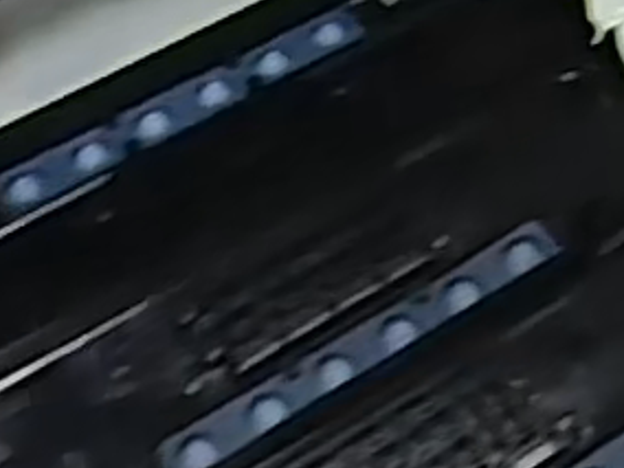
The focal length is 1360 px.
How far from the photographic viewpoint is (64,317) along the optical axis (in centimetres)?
39.2

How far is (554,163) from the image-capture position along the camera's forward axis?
409mm

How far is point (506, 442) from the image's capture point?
0.361 meters

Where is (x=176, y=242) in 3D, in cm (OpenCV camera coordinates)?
(-4.0, 0.3, 40.5)

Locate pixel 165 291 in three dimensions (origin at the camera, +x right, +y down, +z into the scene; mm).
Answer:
(-42, 17, 396)

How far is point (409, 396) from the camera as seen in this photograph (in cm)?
37.1

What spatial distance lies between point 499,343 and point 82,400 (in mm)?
117

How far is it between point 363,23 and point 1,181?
126 mm

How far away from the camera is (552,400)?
0.369 m

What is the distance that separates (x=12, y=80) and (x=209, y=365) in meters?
0.124

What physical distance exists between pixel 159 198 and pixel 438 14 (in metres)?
0.111

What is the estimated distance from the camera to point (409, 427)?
14.29 inches

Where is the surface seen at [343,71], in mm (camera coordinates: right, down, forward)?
(10, -52, 438)

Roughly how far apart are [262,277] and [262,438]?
2.04 inches

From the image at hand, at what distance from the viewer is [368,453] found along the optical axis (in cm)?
36.0

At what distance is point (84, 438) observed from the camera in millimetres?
373

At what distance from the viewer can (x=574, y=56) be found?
1.406ft
